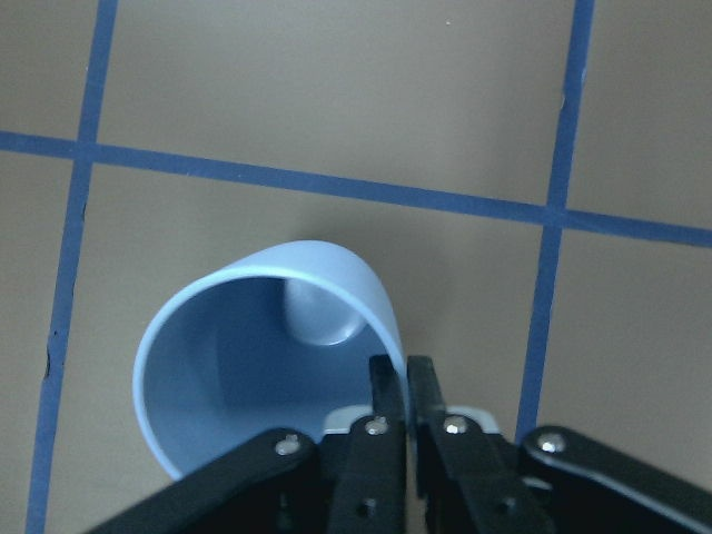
Depth reading at the cup at pixel (234,366)? (in millimetres) No need to be exact.
Answer: Around 194 millimeters
What is the depth value of the surface at (607,312)? (in millimetres) No need to be exact.
Answer: Around 261 millimeters
What is the depth value of the surface at (530,425)? (in millimetres) No need to be exact.
Answer: Around 261 millimeters
What is the distance between the camera and the surface at (125,387)? (in millimetres) No need to be exact.
Answer: Around 262 millimeters
